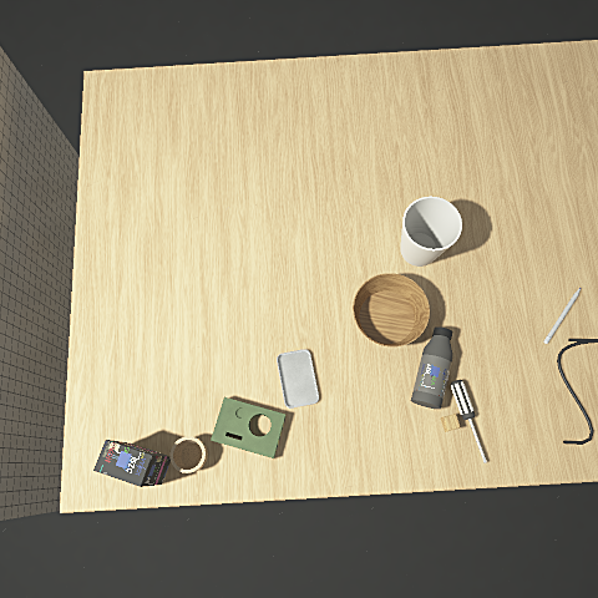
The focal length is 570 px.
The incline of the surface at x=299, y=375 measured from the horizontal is 0 deg.
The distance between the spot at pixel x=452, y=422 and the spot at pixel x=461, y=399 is 40 millimetres.
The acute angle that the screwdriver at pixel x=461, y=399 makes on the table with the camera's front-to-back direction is 14 deg.
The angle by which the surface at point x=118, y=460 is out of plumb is 90 deg.
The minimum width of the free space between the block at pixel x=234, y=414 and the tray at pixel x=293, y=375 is 12 millimetres.
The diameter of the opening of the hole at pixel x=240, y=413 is 16 millimetres.
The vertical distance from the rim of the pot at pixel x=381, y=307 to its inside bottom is 48 millimetres.
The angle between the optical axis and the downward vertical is 17 deg.
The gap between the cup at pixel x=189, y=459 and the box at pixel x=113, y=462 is 7 millimetres.
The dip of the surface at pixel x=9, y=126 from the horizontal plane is 90 deg.
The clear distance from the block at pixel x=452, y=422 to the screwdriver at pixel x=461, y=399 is 9 millimetres.
